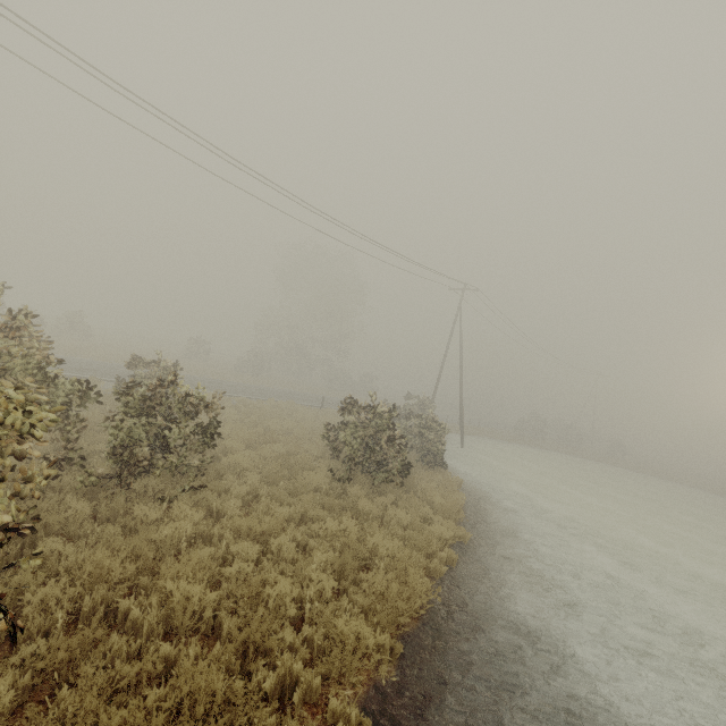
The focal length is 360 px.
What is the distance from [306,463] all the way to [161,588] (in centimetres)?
672

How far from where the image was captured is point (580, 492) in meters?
21.6

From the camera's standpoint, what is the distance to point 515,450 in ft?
111

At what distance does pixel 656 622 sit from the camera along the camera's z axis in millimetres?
8117

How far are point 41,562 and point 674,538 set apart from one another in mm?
22503

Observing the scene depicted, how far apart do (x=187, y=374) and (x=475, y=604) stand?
26.2 m

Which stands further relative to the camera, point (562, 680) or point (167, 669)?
point (562, 680)

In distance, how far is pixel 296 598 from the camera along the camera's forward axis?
5395mm

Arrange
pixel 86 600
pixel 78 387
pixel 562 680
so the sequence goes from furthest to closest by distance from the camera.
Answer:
pixel 78 387 > pixel 562 680 > pixel 86 600

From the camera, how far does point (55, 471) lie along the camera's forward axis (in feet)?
14.4

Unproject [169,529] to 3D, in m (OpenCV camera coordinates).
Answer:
(-3.11, 2.67, 5.83)

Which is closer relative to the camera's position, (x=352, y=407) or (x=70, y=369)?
(x=352, y=407)

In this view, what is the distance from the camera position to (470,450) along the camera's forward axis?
26719 mm

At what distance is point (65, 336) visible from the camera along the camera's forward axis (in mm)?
33312

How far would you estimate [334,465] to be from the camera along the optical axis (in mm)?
12312

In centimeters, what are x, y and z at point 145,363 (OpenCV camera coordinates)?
(-746, 2, 1247)

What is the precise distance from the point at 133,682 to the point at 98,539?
2.73 meters

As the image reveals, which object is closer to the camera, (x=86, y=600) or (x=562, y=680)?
(x=86, y=600)

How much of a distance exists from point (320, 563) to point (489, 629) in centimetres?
312

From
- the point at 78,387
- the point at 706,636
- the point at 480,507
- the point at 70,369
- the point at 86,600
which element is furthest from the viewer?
the point at 70,369
